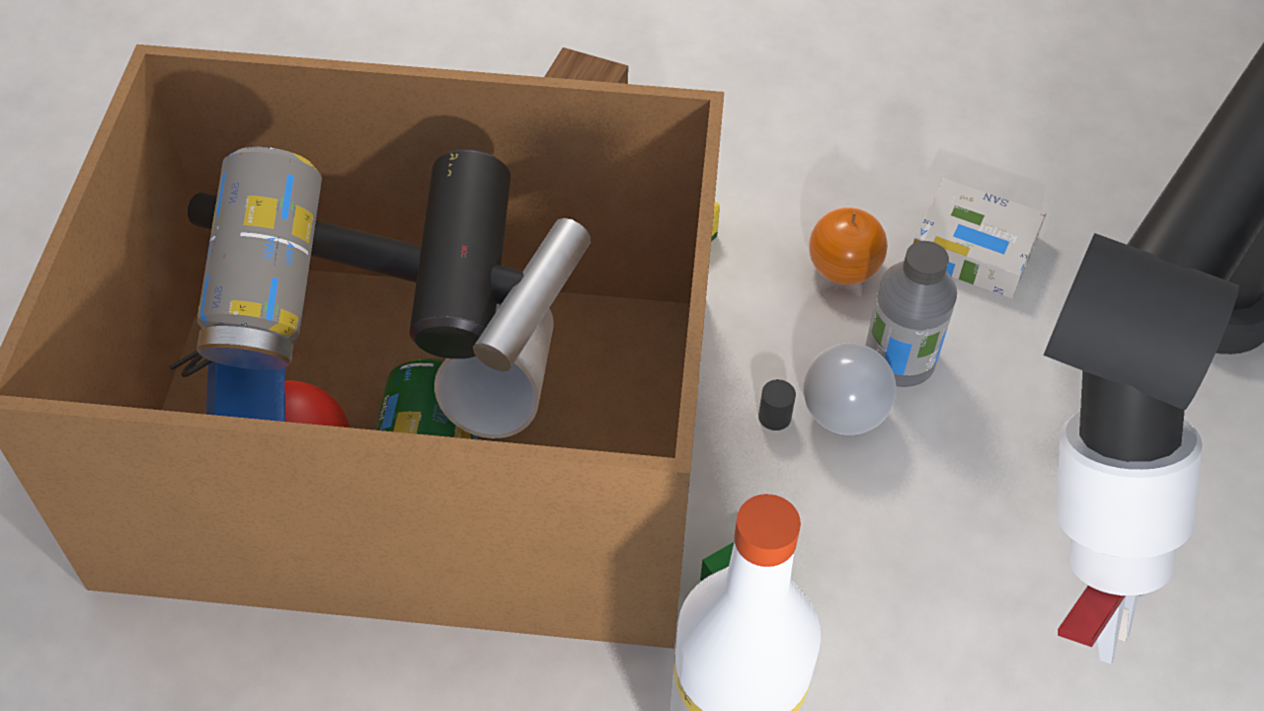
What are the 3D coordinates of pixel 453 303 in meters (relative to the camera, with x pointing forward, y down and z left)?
(0.910, -0.032, 0.111)

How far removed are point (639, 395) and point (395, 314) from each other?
20.3cm

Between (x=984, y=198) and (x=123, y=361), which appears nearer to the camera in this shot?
(x=123, y=361)

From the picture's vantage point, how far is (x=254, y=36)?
1.321 metres

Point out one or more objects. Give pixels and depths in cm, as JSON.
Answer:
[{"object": "jar", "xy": [258, 259], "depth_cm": 89.3}, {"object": "bottle", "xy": [913, 313], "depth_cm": 103.2}]

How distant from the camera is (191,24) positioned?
1329 millimetres

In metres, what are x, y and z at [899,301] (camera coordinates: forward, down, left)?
(1.034, -0.038, -0.190)

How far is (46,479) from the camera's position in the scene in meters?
0.870

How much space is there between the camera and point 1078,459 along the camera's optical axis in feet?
2.553

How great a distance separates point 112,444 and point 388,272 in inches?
8.71

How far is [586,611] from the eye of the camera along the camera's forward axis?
3.080 ft

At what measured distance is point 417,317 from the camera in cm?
91.5

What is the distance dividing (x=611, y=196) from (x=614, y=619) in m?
0.305

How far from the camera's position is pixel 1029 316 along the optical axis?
114.1 cm

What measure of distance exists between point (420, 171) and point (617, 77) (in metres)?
0.257

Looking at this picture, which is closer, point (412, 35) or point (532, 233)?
point (532, 233)

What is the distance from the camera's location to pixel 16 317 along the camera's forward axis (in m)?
0.849

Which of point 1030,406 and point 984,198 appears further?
point 984,198
